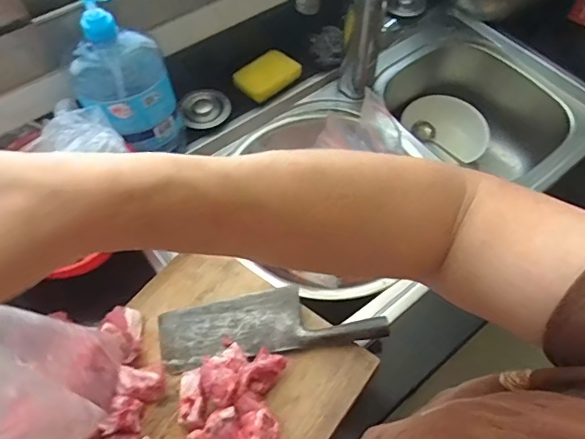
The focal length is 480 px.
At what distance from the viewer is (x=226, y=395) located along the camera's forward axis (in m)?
0.51

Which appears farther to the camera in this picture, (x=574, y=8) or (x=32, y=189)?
(x=574, y=8)

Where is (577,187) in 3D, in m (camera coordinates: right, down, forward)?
(0.639, -0.073, 1.047)

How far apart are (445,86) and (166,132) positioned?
596 millimetres

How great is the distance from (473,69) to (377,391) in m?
0.63

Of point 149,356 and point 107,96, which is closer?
point 149,356

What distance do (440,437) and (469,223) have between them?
0.12 m

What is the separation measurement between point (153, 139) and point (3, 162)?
1.733 ft

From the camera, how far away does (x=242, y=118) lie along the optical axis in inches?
31.41

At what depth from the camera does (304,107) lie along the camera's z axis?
814 millimetres

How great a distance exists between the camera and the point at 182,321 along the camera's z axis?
589 mm

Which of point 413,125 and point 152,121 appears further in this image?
point 413,125

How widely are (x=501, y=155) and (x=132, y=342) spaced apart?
76.5 centimetres

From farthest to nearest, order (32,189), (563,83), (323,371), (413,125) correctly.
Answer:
(413,125) → (563,83) → (323,371) → (32,189)

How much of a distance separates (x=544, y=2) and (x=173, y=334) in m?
0.86

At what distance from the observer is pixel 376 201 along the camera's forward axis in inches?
10.28

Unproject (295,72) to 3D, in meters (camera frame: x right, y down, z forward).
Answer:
(0.006, -0.256, 0.835)

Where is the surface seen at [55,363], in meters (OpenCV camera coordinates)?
(-0.177, 0.109, 0.370)

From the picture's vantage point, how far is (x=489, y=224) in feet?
0.87

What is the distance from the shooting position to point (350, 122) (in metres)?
0.81

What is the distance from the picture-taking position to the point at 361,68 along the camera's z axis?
2.625 ft

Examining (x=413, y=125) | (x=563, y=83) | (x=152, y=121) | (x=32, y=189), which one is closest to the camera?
(x=32, y=189)

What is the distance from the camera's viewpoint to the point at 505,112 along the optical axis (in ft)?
3.12
